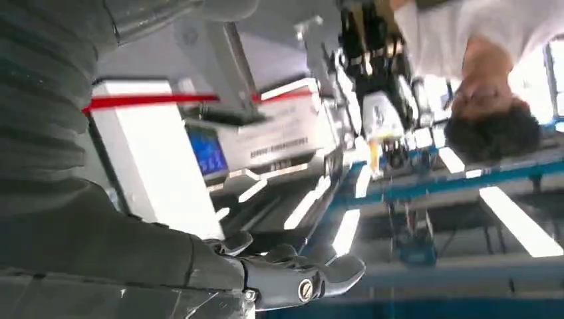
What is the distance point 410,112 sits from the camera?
217.0cm

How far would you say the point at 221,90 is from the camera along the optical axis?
153.6 cm

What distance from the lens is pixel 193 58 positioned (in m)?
1.537

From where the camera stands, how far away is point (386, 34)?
7.365 ft

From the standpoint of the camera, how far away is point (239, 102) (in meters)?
1.523

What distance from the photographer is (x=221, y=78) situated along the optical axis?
1.518 meters

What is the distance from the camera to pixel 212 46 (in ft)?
4.871
